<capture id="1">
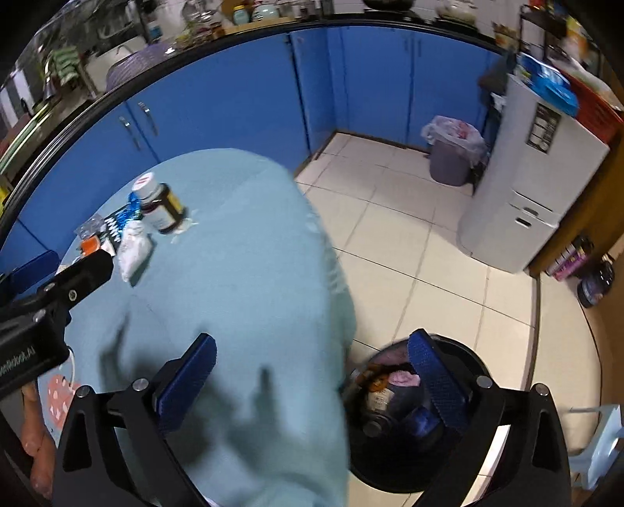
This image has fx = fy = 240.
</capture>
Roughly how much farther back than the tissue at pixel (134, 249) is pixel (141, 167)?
26.0 cm.

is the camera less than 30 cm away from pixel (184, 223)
Yep.

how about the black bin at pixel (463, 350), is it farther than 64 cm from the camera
Nope.

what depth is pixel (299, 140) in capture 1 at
109.9 cm.

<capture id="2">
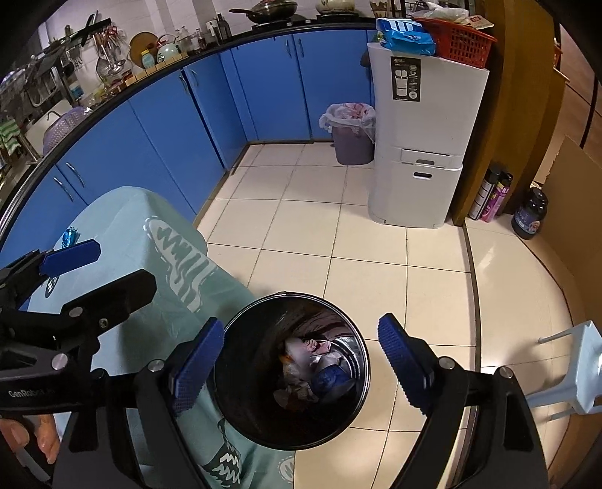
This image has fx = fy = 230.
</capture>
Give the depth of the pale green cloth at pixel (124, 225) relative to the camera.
27.2 cm.

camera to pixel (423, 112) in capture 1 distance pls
99.8 cm.

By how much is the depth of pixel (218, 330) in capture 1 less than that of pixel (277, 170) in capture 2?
110.7 cm.

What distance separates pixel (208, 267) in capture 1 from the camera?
21.1 cm.

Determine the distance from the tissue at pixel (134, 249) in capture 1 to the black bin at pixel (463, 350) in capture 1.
42.6 cm.

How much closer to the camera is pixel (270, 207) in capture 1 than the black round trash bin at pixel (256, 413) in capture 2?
8.8 cm.

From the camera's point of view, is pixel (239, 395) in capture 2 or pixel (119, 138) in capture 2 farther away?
Pixel (119, 138) in capture 2.

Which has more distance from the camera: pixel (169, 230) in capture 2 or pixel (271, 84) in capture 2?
Pixel (271, 84) in capture 2.

